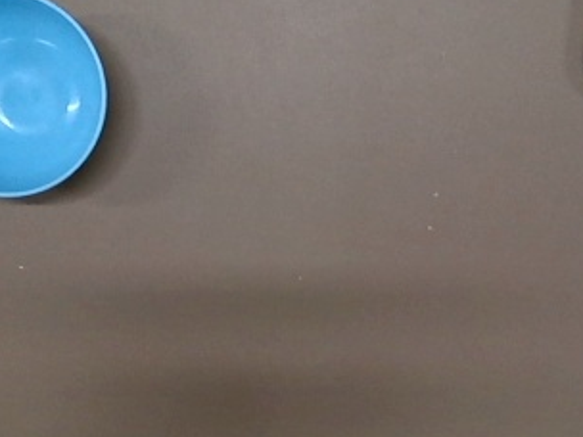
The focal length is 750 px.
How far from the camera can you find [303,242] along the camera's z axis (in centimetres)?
54.8

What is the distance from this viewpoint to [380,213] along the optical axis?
1.794 ft

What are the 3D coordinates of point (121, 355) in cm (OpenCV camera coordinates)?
(-12.8, 10.3, 55.6)

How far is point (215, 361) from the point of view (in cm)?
55.7

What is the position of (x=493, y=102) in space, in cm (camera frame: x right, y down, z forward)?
(14.5, -8.3, 53.9)

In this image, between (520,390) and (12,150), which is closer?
(12,150)

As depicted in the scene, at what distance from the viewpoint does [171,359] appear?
0.56 m

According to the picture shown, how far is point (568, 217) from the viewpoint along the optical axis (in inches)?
21.58

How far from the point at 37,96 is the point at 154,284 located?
0.16 metres

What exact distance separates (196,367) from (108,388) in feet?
0.23

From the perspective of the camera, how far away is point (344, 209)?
546 millimetres

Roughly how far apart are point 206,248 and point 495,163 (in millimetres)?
220

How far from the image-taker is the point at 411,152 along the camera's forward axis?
54.2cm

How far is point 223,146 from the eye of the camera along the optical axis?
541 millimetres

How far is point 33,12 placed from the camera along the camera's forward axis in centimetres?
49.5

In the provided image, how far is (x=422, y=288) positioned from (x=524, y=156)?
121 mm

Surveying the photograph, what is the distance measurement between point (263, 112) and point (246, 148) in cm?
2.9

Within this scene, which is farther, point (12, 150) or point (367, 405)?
point (367, 405)

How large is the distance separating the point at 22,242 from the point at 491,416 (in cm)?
37.7

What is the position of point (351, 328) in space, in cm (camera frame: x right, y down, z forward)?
(4.5, 8.2, 55.5)
